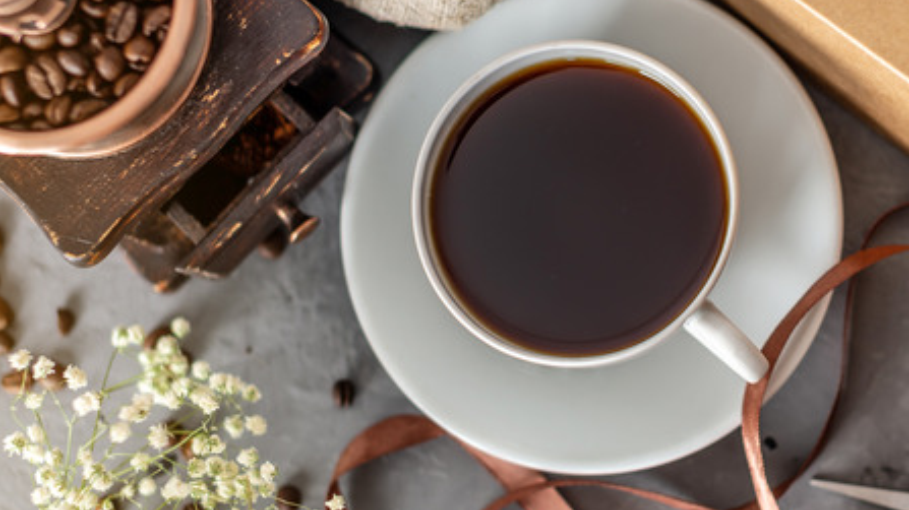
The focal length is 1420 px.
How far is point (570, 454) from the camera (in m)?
0.406
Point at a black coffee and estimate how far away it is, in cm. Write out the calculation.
Location: (578, 208)
Opposite edges: (458, 297), (698, 118)
Apparent span = √((698 - 458)² + (297 - 118)²) = 299 px
True span ≈ 8.5 cm
Depth = focal length × true span / apparent span = 1420 × 8.5 / 299 = 40.4 cm
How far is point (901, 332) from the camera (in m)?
0.449
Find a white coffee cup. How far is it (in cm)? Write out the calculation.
Location: (698, 301)
Opposite edges: (458, 90), (759, 378)
Apparent span = √((759 - 458)² + (378 - 90)²) = 417 px
True span ≈ 11.3 cm
Depth = focal length × true span / apparent span = 1420 × 11.3 / 417 = 38.5 cm
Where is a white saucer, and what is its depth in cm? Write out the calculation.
Location: (647, 383)
Opposite edges: (423, 411), (773, 53)
Apparent span = √((773 - 423)² + (411 - 53)²) = 501 px
True span ≈ 14.6 cm
Depth = focal length × true span / apparent span = 1420 × 14.6 / 501 = 41.4 cm
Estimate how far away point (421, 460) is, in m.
0.455
